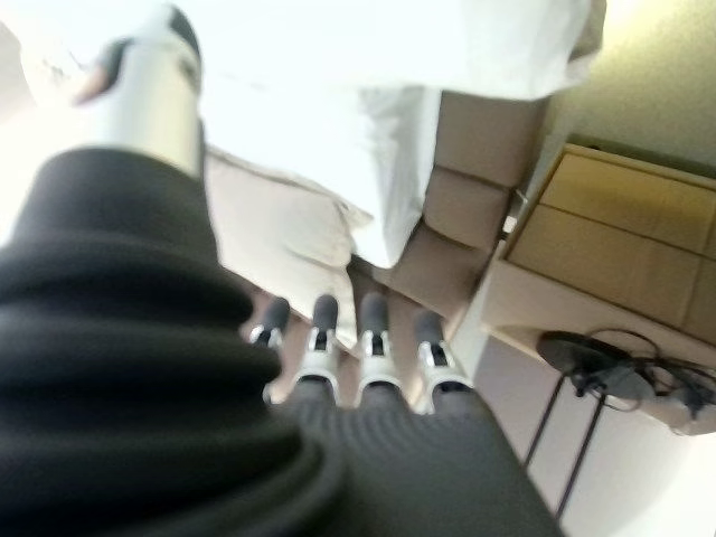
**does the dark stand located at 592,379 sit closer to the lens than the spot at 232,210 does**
yes

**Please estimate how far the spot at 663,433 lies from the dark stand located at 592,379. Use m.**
Best guess: 0.285 metres.

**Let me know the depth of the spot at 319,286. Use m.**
About 0.789 metres from the camera.

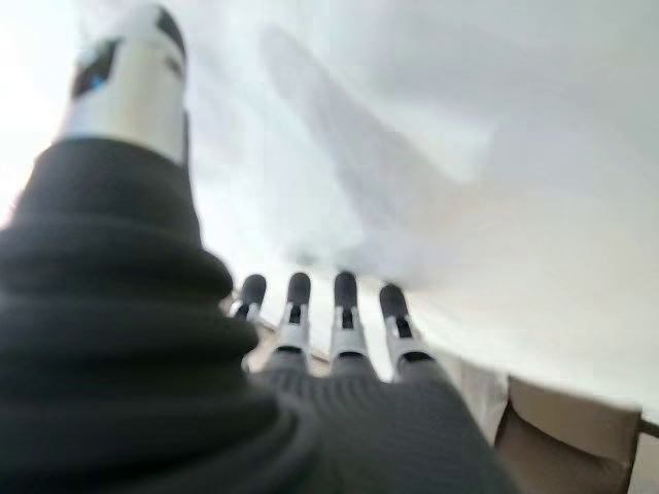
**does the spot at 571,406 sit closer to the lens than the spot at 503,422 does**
yes

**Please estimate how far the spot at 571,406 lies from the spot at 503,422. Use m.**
Best guess: 0.150 metres.

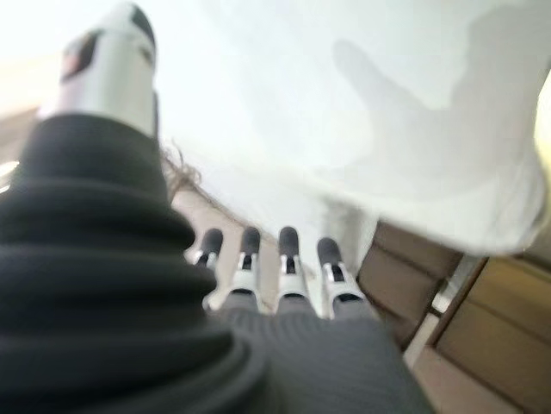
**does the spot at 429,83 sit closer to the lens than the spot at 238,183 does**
yes

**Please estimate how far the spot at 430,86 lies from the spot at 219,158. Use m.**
Best guess: 0.414 metres.

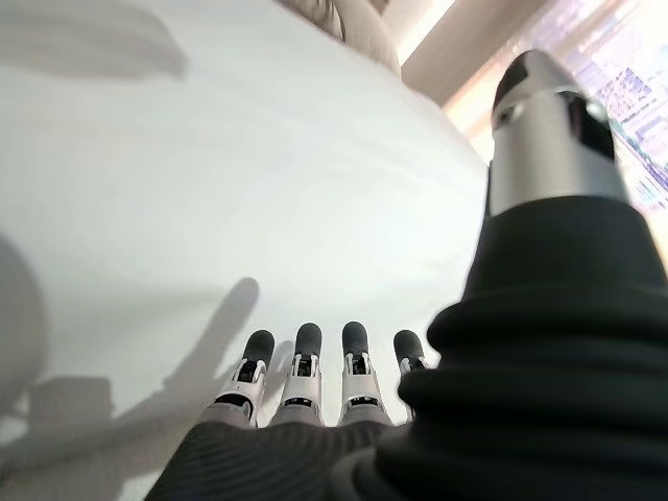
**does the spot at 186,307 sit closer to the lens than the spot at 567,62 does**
yes

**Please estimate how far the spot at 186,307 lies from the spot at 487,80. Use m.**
Best guess: 2.595 metres.

